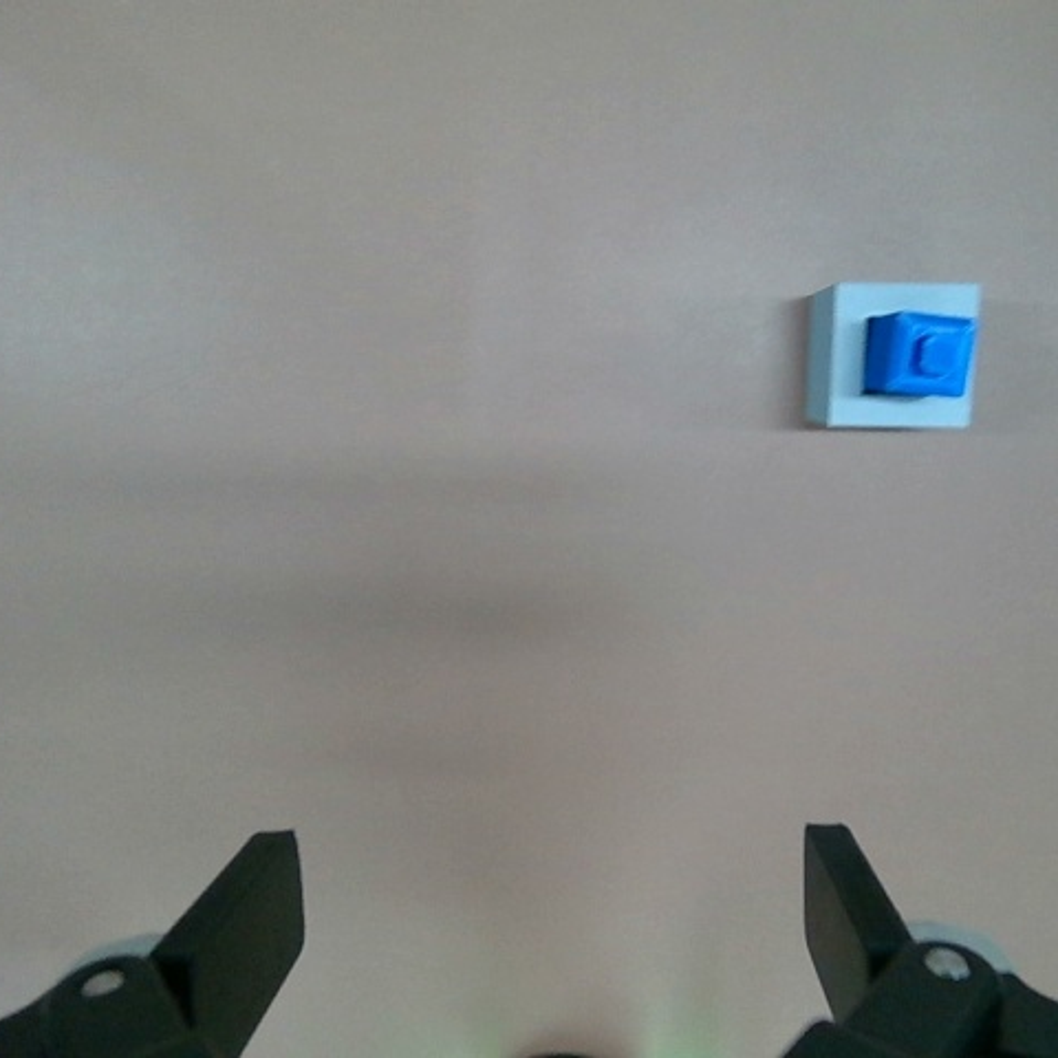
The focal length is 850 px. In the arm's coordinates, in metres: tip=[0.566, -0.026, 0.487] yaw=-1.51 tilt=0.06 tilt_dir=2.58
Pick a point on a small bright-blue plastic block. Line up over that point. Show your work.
Small bright-blue plastic block: at (915, 351)
Where the gripper would land: (627, 484)
Gap right in the picture ≈ 0.175 m
Gap up in the picture ≈ 0.092 m
Picture right, in the arm's axes = (cos(yaw), sin(yaw)) = (cos(-1.51), sin(-1.51)) = (0.061, -0.998)
Picture up, in the arm's axes = (-sin(yaw), cos(yaw)) = (0.998, 0.061)
Move = gap right * picture right + gap up * picture up = 0.175 * (0.061, -0.998) + 0.092 * (0.998, 0.061) = (0.102, -0.169) m
New position = tip + move = (0.566, -0.026) + (0.102, -0.169) = (0.668, -0.195) m
Length of the move = sqrt(0.102^2 + (-0.169)^2) = 0.197 m
Lined up before the move (within 0.02 m)? 0.197 >= 0.02, so no
